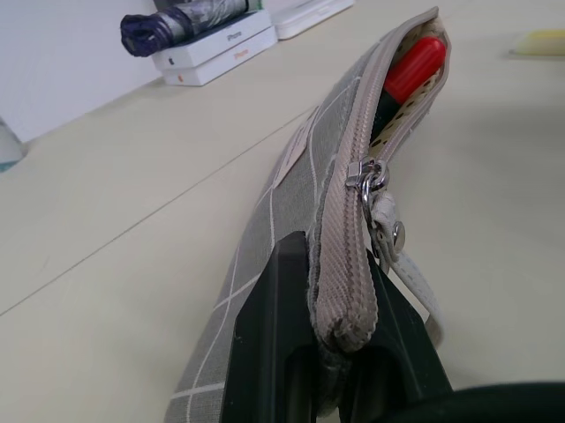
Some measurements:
red marker position in the image ... (412,70)
